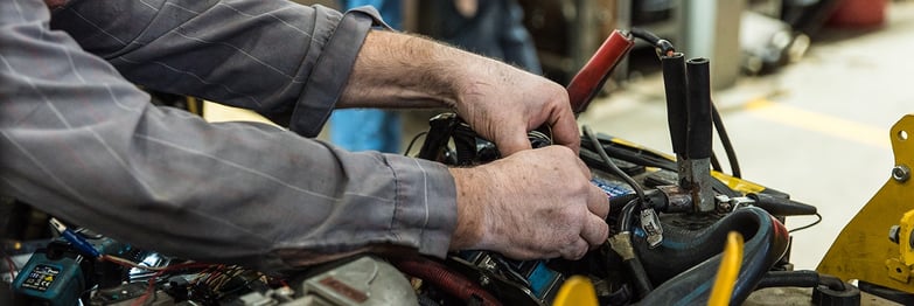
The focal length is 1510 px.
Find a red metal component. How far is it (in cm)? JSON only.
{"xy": [598, 70], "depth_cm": 154.9}
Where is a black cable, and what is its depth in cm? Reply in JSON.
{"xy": [615, 167], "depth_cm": 148.3}
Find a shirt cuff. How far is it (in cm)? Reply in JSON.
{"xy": [332, 71], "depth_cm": 151.8}
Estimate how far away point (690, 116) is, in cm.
135.8
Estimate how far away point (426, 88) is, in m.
1.55
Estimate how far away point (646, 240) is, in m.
1.35
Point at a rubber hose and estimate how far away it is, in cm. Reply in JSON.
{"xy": [695, 243], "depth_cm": 131.1}
